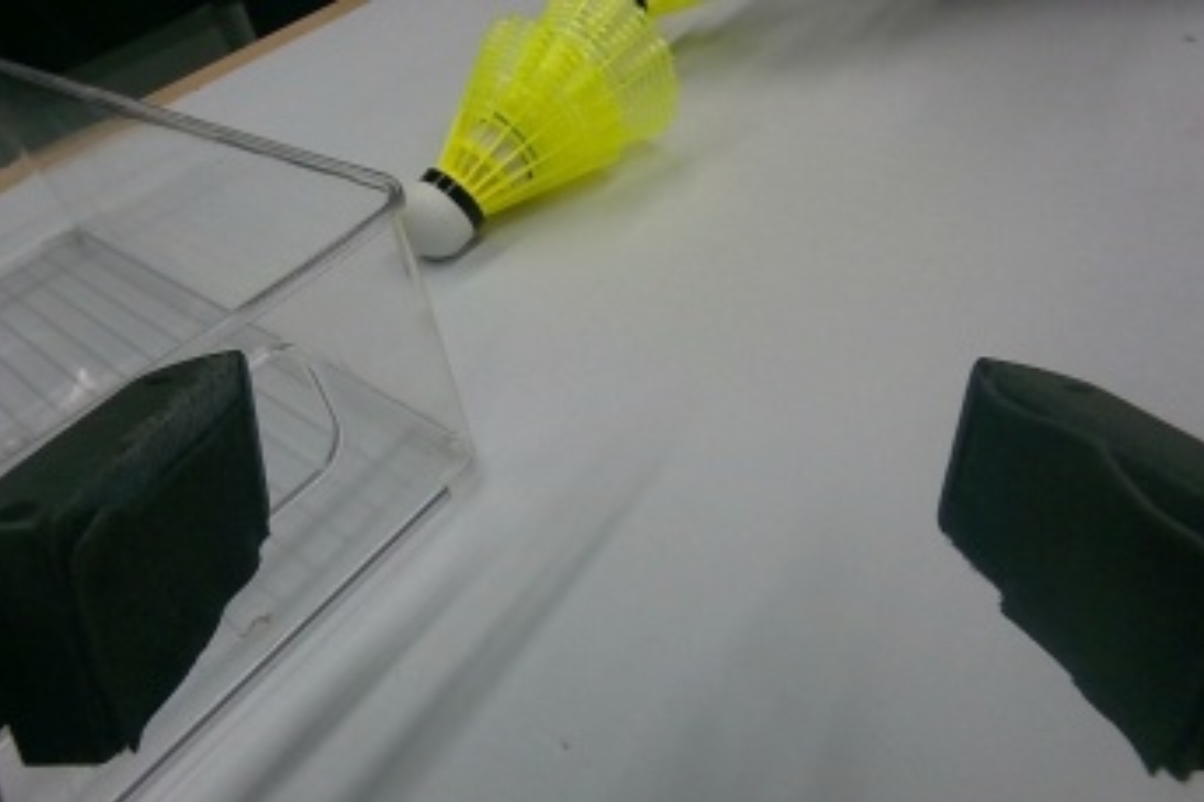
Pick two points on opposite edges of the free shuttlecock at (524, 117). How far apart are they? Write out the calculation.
Physical size ≈ 5.8 cm
Opposite edges: (483, 47), (563, 183)
Apparent size = √((563 − 483)² + (183 − 47)²) = 158 px
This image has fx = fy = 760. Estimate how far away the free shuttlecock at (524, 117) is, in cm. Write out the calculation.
Depth = focal length × physical size ÷ apparent size = 760 × 5.8 ÷ 158 = 27.9 cm
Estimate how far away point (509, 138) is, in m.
0.262
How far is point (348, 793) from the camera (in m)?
0.143
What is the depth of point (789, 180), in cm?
27.3
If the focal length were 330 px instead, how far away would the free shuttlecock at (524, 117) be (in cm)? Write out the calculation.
Depth = focal length × physical size ÷ apparent size = 330 × 5.8 ÷ 158 = 12.1 cm
